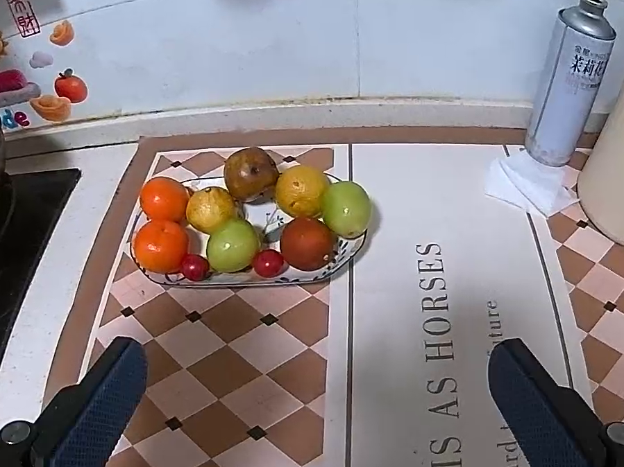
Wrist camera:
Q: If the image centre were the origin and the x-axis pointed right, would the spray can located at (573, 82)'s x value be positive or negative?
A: positive
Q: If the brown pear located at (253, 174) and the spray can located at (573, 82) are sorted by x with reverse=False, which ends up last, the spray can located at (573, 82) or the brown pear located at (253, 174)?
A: the spray can
